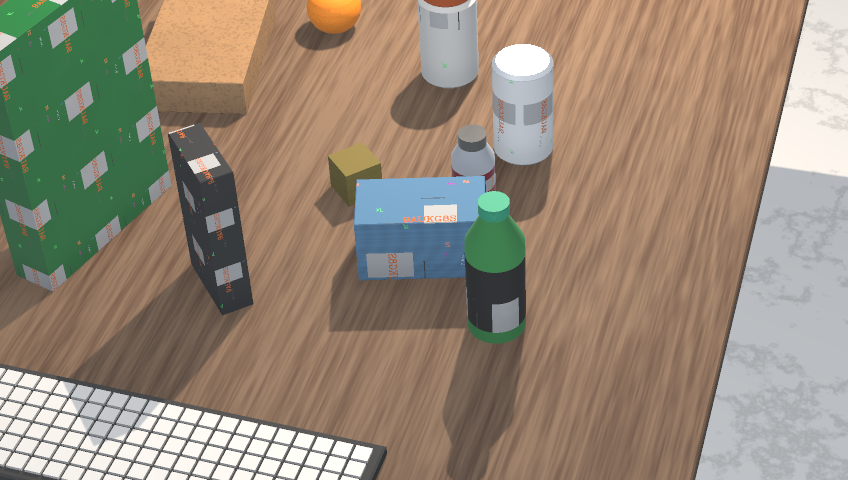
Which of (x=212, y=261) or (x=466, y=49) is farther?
(x=466, y=49)

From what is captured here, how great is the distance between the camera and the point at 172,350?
1731 millimetres

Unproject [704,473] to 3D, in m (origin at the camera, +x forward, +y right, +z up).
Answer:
(2.363, 0.380, -0.316)

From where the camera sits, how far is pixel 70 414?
5.425 feet

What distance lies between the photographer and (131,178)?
6.082 feet

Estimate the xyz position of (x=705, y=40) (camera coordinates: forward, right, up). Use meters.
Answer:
(2.082, 0.336, 0.238)

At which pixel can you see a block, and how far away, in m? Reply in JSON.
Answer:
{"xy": [352, 170], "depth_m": 1.862}

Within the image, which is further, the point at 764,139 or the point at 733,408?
the point at 733,408

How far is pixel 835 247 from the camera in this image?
2688 millimetres

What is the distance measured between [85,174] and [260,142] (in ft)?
0.832

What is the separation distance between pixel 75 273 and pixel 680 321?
627 millimetres

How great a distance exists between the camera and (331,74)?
2065 mm

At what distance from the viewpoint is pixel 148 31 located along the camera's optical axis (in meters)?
2.149

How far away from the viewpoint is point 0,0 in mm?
2216

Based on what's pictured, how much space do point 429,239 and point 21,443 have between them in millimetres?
445

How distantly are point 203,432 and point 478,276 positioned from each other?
0.978 feet

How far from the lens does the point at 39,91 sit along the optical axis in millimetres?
1678

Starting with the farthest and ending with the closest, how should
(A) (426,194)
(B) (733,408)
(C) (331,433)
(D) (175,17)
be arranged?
(B) (733,408)
(D) (175,17)
(A) (426,194)
(C) (331,433)
